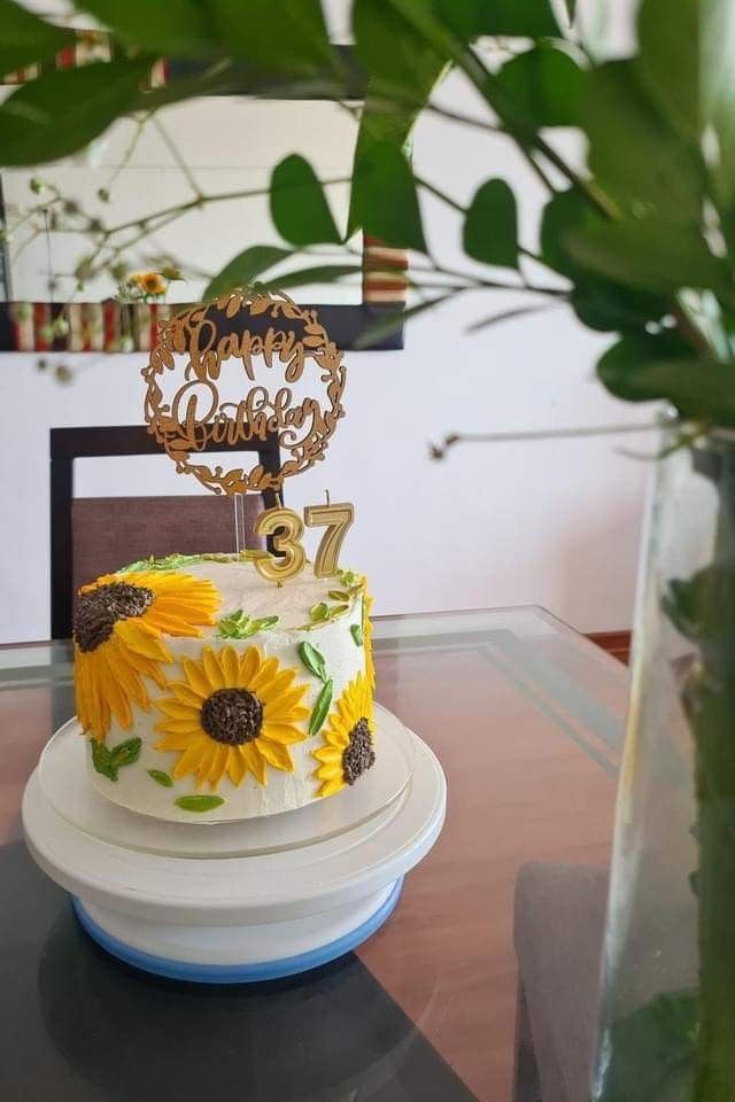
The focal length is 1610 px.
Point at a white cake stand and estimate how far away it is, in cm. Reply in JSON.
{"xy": [237, 867], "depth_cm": 106.0}
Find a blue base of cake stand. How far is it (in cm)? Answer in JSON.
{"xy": [239, 969], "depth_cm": 103.4}
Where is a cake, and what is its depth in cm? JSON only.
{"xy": [223, 688], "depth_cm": 110.1}
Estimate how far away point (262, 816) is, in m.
1.12
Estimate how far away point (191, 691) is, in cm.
109.9
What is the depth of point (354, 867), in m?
1.05
